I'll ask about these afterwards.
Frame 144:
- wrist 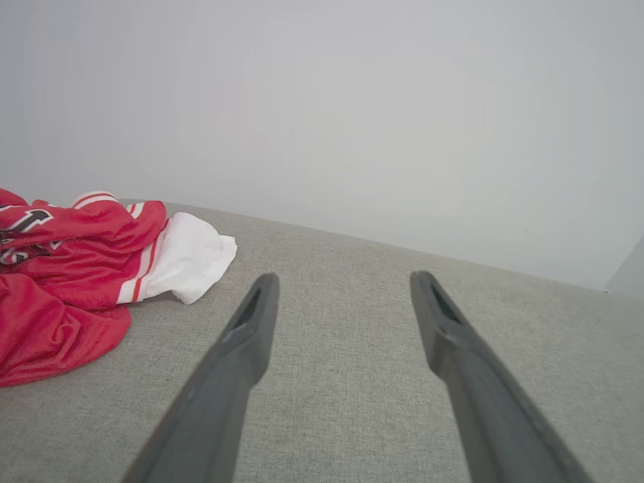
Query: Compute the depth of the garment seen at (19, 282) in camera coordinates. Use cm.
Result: 22.1 centimetres
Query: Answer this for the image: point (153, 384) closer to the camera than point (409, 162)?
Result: Yes
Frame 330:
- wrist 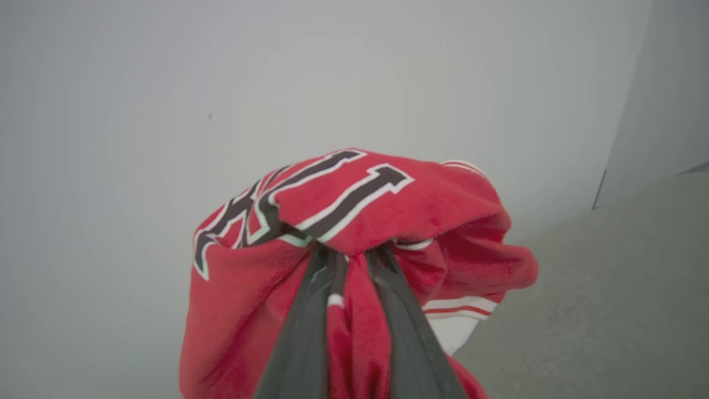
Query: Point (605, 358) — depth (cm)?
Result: 31.3 centimetres
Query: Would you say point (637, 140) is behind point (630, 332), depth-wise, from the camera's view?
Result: Yes
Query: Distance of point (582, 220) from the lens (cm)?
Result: 65.5 centimetres
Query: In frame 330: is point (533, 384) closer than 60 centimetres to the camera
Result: Yes
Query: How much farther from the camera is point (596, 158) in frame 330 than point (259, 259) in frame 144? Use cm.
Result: 19.7 centimetres
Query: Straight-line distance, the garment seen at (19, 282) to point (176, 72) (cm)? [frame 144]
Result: 42.1 centimetres
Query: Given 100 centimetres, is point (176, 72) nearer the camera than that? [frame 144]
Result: Yes
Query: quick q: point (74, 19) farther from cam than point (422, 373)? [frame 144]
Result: Yes
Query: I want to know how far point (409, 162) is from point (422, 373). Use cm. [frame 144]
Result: 41.3 centimetres
